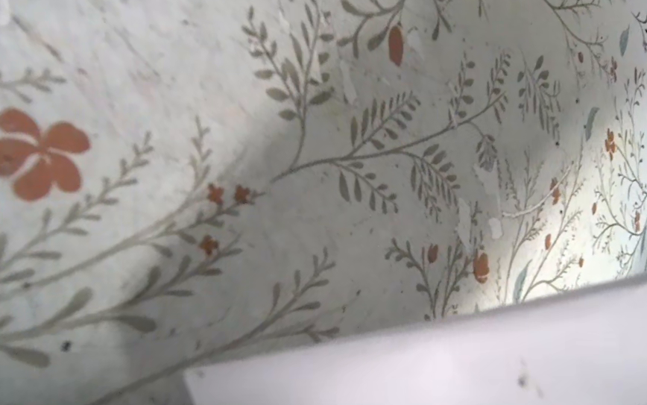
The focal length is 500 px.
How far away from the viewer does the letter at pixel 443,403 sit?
3.1 inches
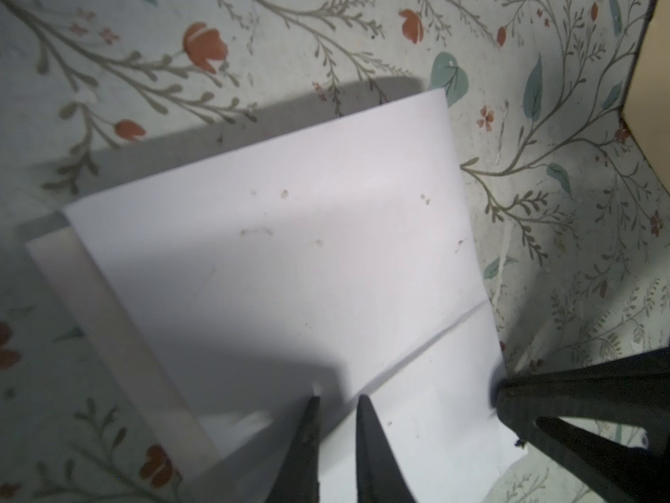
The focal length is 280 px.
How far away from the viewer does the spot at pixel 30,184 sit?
2.6 inches
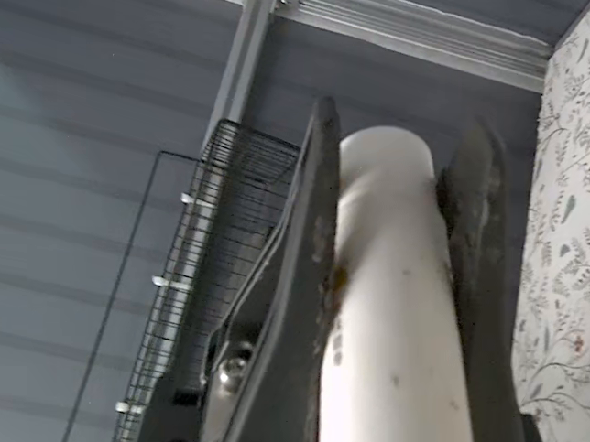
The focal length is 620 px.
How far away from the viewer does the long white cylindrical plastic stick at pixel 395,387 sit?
3.6 inches
